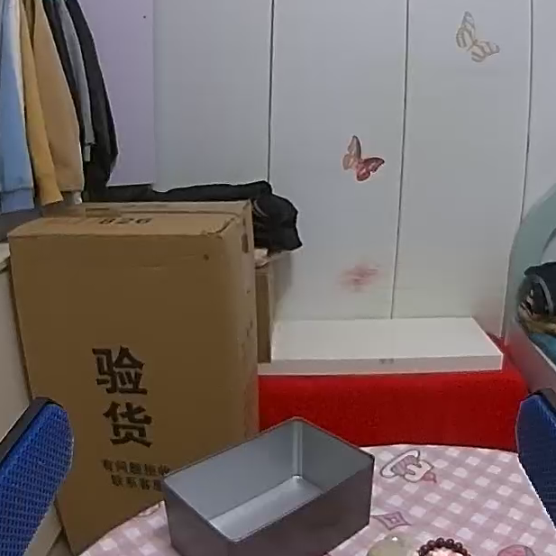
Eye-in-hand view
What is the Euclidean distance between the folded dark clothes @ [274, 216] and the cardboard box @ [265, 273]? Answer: About 0.150 m
